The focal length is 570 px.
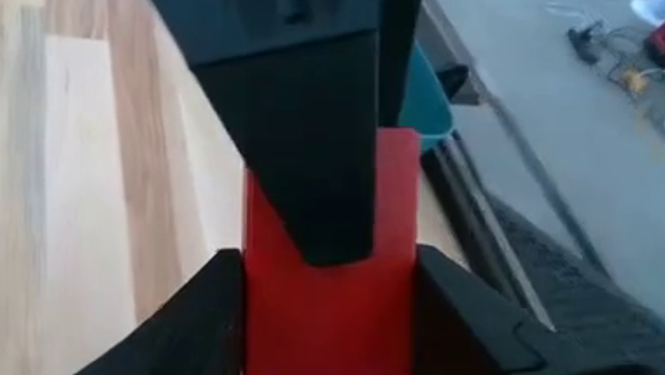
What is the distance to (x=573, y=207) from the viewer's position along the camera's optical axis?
6.928ft

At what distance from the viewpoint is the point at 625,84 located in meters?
2.96

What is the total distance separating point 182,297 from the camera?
8.2 cm

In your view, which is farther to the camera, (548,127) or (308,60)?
(548,127)

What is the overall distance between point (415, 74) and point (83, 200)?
0.26 metres

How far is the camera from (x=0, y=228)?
27.3 cm

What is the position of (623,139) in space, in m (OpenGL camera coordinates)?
(1.219, 0.206, -2.588)

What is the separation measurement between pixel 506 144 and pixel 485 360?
223.5cm

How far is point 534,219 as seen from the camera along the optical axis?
1979 mm

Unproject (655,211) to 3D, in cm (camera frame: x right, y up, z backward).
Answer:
(119.8, -8.7, -231.3)

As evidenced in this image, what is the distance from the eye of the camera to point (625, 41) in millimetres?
3299

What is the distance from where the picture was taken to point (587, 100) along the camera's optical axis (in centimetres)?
269.6

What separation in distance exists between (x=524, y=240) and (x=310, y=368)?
0.84m

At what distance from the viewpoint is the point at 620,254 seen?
203.8cm

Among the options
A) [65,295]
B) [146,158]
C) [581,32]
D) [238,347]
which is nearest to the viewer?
[238,347]

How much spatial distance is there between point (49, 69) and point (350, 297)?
1.082 feet

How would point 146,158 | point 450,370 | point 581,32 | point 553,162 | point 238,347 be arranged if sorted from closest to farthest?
point 450,370
point 238,347
point 146,158
point 553,162
point 581,32

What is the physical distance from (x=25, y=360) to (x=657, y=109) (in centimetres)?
317.2

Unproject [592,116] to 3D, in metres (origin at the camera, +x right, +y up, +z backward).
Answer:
(1.103, 0.307, -2.610)

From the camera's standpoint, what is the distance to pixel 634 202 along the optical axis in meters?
2.29

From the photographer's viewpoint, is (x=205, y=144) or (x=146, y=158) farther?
(x=205, y=144)

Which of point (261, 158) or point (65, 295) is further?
point (65, 295)
